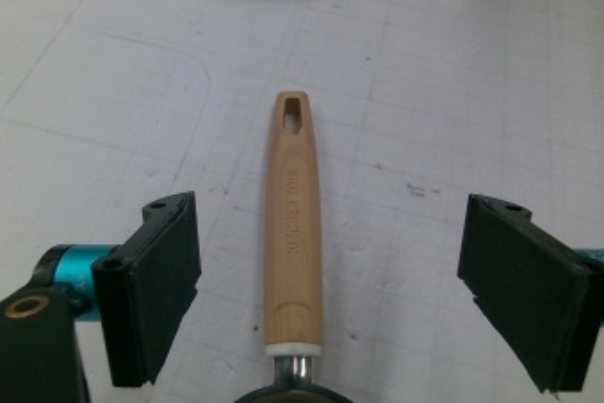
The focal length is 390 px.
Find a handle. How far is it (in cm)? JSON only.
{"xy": [293, 318], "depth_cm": 13.9}
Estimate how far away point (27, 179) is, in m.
0.18
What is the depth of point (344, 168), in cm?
18.8
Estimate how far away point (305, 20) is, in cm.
23.0
